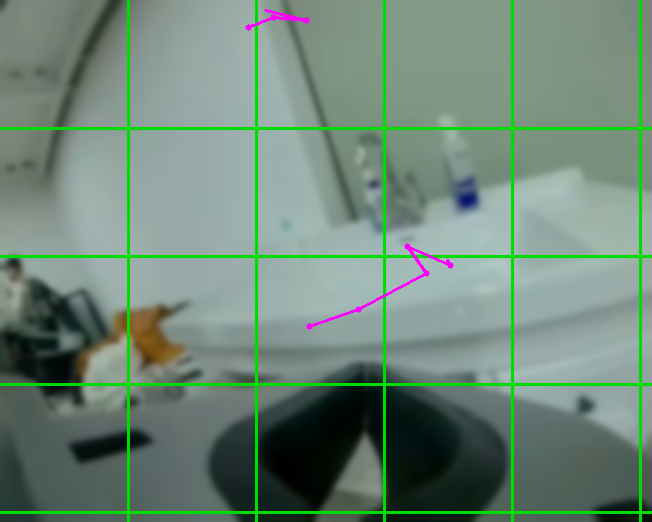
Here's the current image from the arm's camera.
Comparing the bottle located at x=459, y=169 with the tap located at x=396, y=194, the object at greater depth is the tap.
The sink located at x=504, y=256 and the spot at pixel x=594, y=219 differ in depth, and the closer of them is the spot at pixel x=594, y=219.
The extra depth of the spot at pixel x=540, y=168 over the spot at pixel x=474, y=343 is 13 inches.
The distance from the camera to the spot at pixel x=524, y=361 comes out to 9 inches.
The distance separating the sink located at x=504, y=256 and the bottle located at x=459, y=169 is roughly 9 inches.
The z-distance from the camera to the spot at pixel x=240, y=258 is 40 inches.
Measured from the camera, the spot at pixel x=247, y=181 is 34 inches away.
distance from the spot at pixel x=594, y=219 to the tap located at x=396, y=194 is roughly 17 inches
